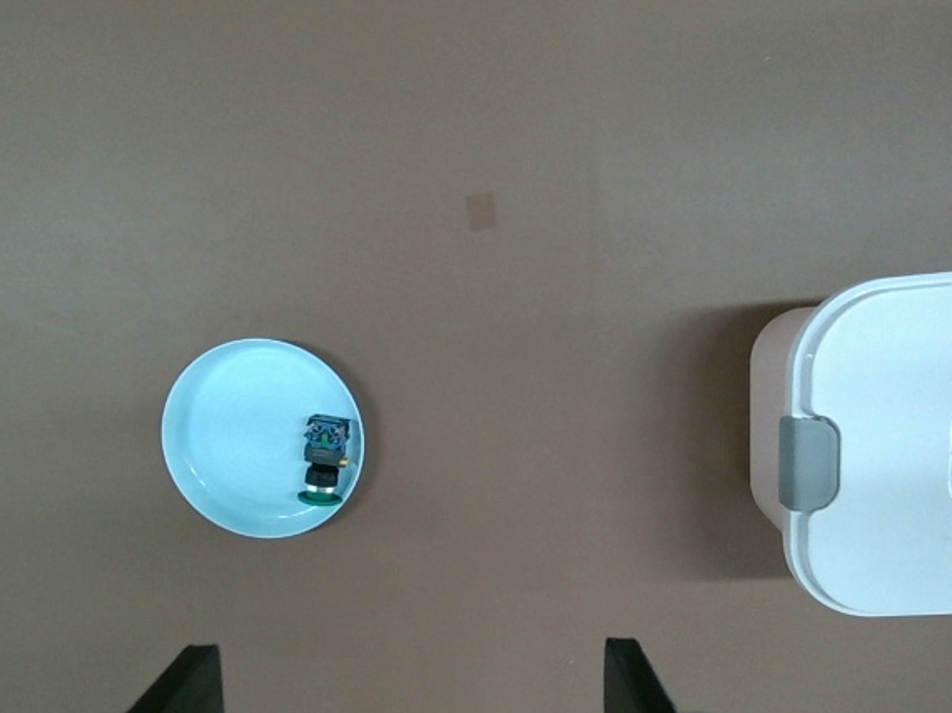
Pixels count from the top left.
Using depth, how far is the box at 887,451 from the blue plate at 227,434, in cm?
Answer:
52.7 centimeters
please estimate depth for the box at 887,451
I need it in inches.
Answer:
16.9 inches
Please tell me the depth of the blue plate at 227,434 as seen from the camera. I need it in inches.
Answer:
23.5 inches
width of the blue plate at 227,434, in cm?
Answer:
18.3 centimeters
